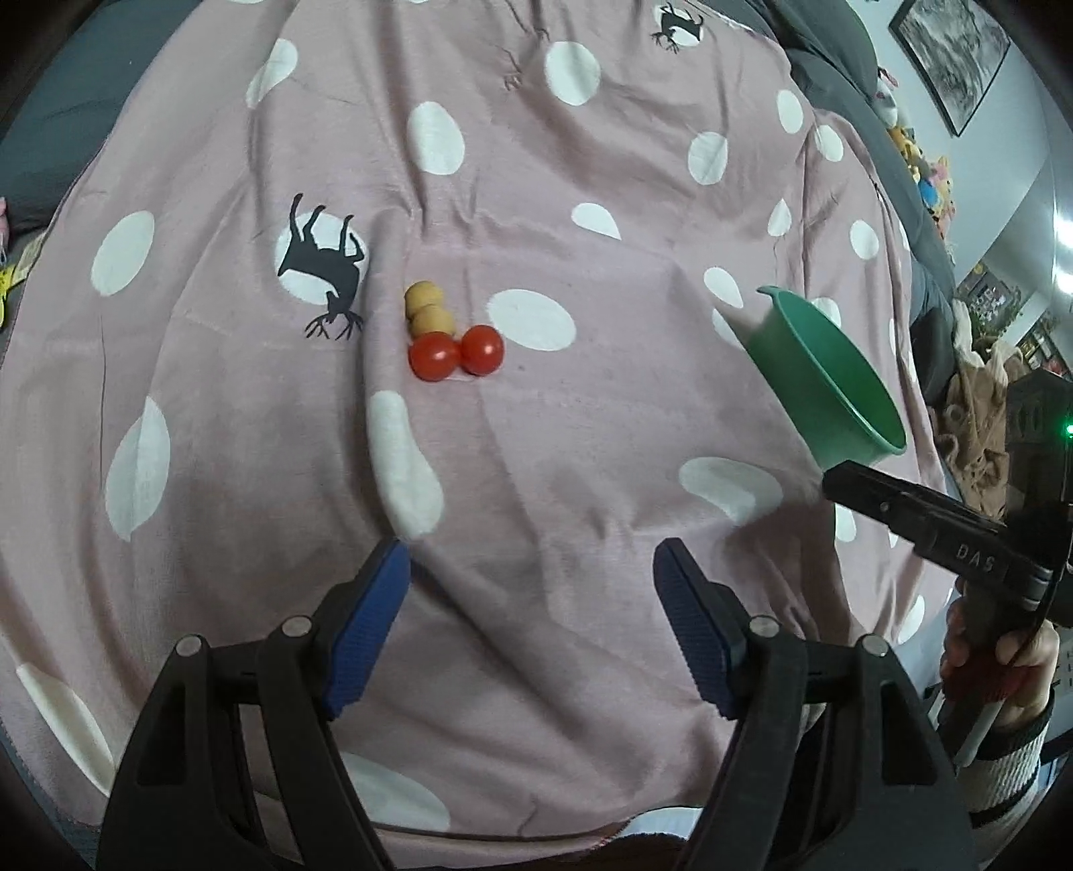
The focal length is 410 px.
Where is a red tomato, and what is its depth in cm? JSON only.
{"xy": [482, 343], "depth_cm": 22.8}
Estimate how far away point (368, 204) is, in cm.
24.7
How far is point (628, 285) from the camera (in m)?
0.362
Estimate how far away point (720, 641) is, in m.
0.069
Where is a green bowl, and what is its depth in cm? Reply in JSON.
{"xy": [836, 400], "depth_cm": 25.4}
